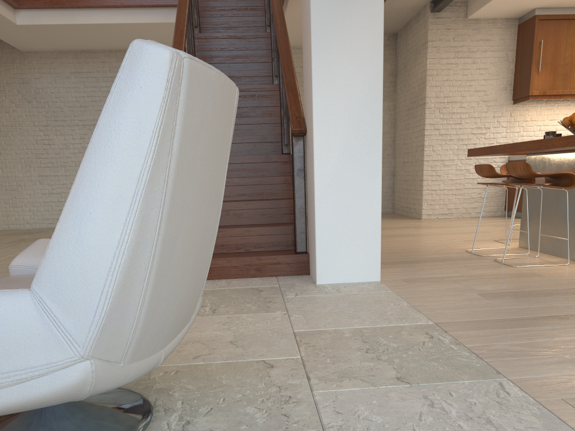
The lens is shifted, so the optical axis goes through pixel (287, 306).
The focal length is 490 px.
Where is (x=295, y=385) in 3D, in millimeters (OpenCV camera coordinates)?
(27, 280, 1745)

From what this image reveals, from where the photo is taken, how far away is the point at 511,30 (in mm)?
7064

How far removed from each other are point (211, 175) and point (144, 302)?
0.37 m

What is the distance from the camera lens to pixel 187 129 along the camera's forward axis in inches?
41.4

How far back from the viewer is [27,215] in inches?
340

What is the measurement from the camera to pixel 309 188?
3.43m

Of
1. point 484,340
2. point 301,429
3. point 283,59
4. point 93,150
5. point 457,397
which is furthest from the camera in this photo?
point 283,59

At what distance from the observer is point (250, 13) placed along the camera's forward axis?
634cm

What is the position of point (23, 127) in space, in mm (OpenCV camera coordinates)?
(-4460, -3031, 8282)

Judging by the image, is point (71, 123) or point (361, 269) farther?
point (71, 123)

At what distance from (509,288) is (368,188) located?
1.09 meters

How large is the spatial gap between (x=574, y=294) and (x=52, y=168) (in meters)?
8.37

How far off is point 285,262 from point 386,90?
6.29m

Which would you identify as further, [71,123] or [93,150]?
[71,123]

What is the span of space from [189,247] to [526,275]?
9.49ft

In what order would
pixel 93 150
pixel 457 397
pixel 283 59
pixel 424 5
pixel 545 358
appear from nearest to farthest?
1. pixel 93 150
2. pixel 457 397
3. pixel 545 358
4. pixel 283 59
5. pixel 424 5

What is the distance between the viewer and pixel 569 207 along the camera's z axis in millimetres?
3876

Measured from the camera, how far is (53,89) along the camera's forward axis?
817 cm

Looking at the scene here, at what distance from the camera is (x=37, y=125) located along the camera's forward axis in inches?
326

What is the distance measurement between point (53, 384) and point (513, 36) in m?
8.22

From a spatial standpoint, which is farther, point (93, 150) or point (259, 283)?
point (259, 283)

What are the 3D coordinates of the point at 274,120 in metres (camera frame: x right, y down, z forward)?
(-0.12, -1.83, 4.81)

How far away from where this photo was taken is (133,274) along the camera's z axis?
1.05 meters
